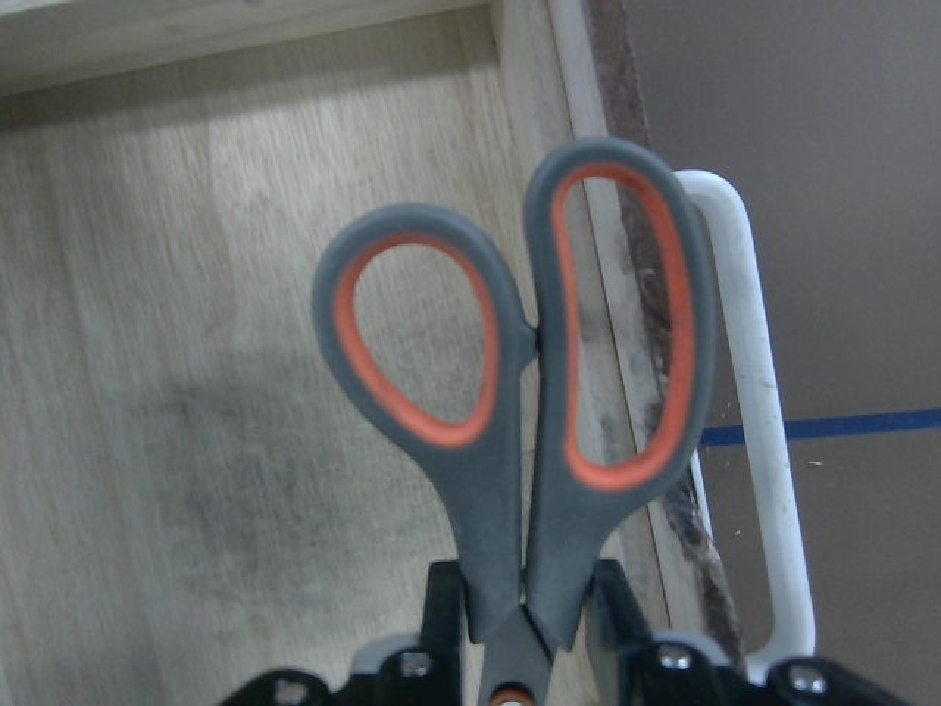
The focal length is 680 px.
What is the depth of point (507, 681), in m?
0.151
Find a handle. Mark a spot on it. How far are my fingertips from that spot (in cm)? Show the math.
Where the fingertips would meet: pixel (524, 601), depth ≈ 16.0 cm
Handle: pixel (582, 499), depth ≈ 14.4 cm
Ahead = object depth - fingertip depth = 14.4 - 16.0 = -1.6 cm
Right of the fingertips ≈ 1.1 cm
Down from the fingertips ≈ -2.8 cm
Total distance = √(ahead² + right² + down²) = √((-1.6)² + 1.1² + (-2.8)²) = 3.4 cm
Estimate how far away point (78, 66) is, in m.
0.205
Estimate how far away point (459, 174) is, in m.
0.230
